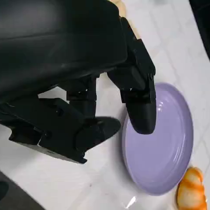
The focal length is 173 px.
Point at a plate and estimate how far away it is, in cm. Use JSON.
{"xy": [163, 149], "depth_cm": 34.3}
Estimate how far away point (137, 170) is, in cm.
28.8
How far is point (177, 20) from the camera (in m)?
0.413
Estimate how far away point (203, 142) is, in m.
0.474
